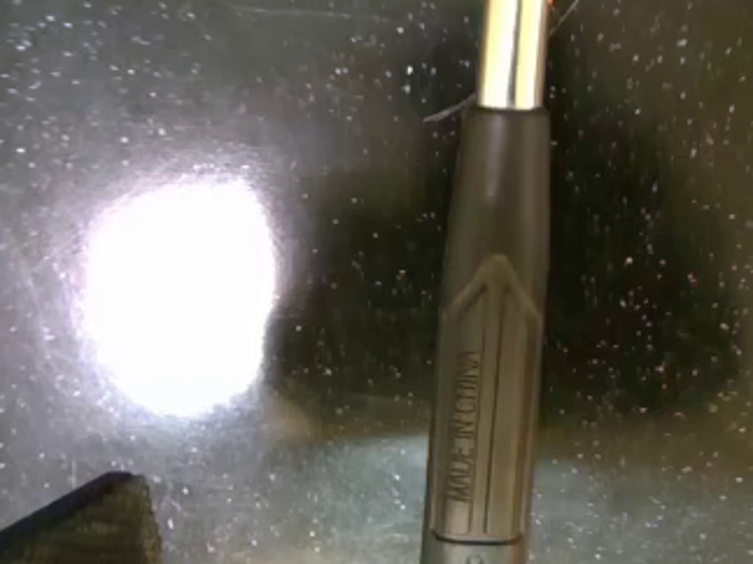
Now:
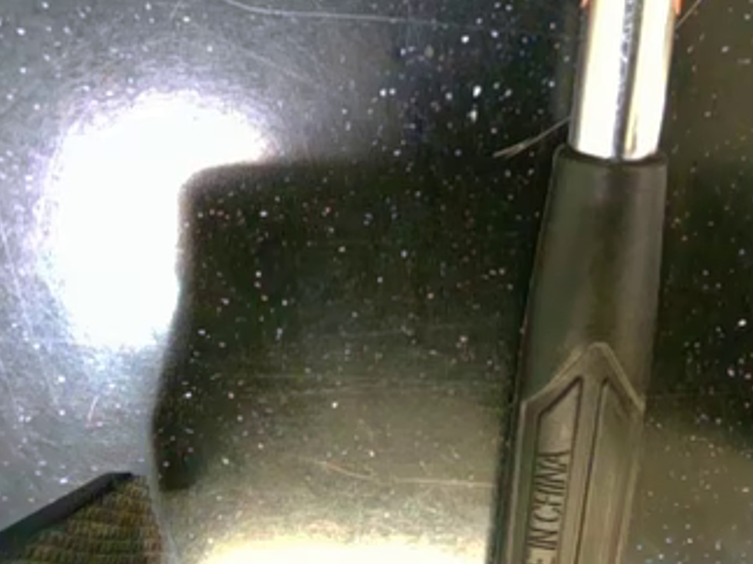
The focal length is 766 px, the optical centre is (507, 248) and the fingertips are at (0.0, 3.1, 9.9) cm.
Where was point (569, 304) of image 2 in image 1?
[476, 228]
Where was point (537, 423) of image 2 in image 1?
[455, 327]
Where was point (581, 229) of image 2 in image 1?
[484, 165]
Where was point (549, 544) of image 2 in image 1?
[467, 434]
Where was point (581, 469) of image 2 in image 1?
[490, 365]
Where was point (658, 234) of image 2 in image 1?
[545, 171]
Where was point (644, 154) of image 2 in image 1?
[531, 106]
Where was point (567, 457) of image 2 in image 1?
[478, 355]
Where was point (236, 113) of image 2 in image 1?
[226, 86]
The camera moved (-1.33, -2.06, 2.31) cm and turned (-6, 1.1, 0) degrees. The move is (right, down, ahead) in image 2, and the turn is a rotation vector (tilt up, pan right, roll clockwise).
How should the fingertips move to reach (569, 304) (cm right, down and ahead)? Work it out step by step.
In image 1: (476, 228)
Lens distortion: small
With the camera's turn undone = (476, 228) rotated by (6, -1.1, 0) degrees = (461, 147)
Disparity in y = 147 − 304 = -157 px
Pixels from centre = 147 − 248 = -101 px
Depth = (focal length × move down − pixels from centre × move ahead) ÷ disparity = (766 × (-2.06) − (-101) × 2.31) ÷ (-157) = (-1577.96 − (-233.31)) ÷ (-157) = -1344.65 ÷ (-157) = 8.6 cm
Right of the camera = (x − centre x) × depth ÷ focal length = (569 − 507) × 8.6 ÷ 766 = 0.7 cm
Down from the camera = (y − centre y) × depth ÷ focal length = (304 − 248) × 8.6 ÷ 766 = 0.6 cm
Offset = (right, down, depth) − fingertips = (0.7, 0.6, 8.6) − (0.0, 3.1, 9.9) = (0.7, -2.5, -1.3) cm
Would the fingertips close on that exact spot? no
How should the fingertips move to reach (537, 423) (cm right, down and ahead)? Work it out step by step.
In image 1: (455, 327)
Lens distortion: small
With the camera's turn undone = (455, 327) rotated by (6, -1.1, 0) degrees = (441, 247)
Disparity in y = 247 − 423 = -176 px
Pixels from centre = 247 − 248 = -1 px
Depth = (focal length × move down − pixels from centre × move ahead) ÷ disparity = (766 × (-2.06) − (-1) × 2.31) ÷ (-176) = (-1577.96 − (-2.31)) ÷ (-176) = -1575.65 ÷ (-176) = 9.0 cm
Right of the camera = (x − centre x) × depth ÷ focal length = (537 − 507) × 9.0 ÷ 766 = 0.4 cm
Down from the camera = (y − centre y) × depth ÷ focal length = (423 − 248) × 9.0 ÷ 766 = 2.1 cm
Offset = (right, down, depth) − fingertips = (0.4, 2.1, 9.0) − (0.0, 3.1, 9.9) = (0.4, -1.0, -0.9) cm
Would the fingertips close on that exact spot? maybe
